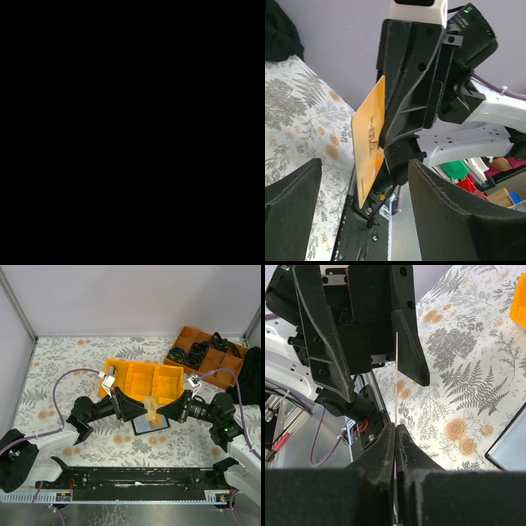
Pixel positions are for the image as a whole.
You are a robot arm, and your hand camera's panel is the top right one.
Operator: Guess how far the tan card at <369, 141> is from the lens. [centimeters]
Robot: 16.0
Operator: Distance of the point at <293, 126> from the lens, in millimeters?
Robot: 457
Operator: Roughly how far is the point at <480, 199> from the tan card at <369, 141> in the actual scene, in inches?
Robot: 3.5
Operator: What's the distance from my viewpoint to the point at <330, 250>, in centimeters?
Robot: 36.0
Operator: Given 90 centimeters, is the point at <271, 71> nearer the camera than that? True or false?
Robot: True.
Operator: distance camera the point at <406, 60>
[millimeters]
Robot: 222
